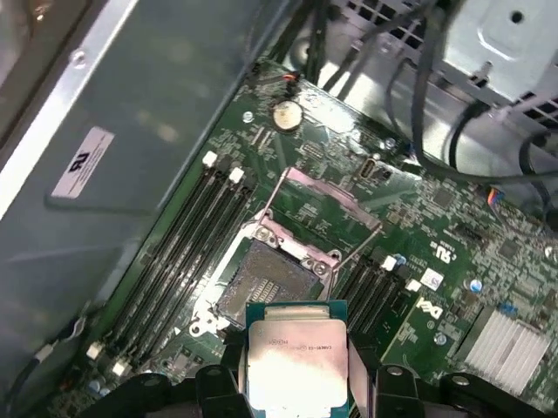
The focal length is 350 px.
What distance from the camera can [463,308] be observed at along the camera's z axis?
24.0cm

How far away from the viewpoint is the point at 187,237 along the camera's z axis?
0.782 ft

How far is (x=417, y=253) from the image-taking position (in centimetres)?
24.2

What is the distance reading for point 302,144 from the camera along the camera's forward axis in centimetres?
24.4

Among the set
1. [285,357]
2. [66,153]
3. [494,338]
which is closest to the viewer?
[66,153]

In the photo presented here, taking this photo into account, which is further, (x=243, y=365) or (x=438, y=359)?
(x=438, y=359)

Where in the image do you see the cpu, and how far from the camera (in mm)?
(296, 361), 149 mm

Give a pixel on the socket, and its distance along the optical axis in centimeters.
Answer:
(262, 280), 24.0 centimeters

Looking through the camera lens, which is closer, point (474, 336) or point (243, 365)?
point (243, 365)

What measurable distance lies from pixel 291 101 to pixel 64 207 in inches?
6.22

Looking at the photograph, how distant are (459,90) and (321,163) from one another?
12.2 centimetres

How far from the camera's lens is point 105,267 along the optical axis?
8.43 inches

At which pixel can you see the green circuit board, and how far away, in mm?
(452, 253), 241 mm

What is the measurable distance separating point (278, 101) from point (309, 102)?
22 mm

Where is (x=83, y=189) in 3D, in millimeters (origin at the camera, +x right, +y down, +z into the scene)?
(-81, -10, 142)

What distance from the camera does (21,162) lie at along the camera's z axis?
0.094 m

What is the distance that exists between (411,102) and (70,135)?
0.746 feet

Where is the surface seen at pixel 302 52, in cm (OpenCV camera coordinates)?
(1.9, -12.2, 25.9)

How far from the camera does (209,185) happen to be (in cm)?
24.1

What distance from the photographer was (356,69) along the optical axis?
25.9 cm
